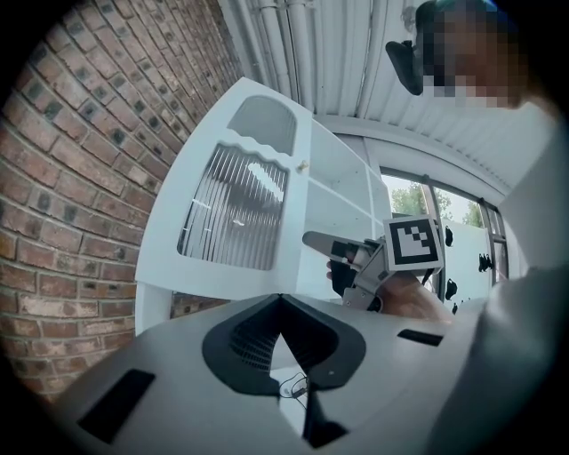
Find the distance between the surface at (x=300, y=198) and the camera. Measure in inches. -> ~12.6in
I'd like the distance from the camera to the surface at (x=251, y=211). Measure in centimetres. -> ~26.7cm
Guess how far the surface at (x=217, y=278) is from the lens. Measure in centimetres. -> ~20.8cm
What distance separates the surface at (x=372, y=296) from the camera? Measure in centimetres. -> ~13.4cm
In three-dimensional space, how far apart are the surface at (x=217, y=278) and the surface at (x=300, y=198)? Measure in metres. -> ~0.246m
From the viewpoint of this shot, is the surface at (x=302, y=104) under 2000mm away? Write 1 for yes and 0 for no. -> 1
